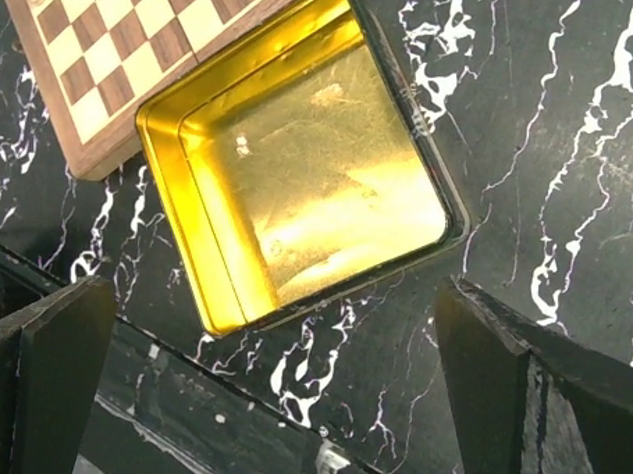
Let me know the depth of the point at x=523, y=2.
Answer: 13.9in
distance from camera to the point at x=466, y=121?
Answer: 14.4in
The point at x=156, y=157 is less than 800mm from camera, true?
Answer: Yes
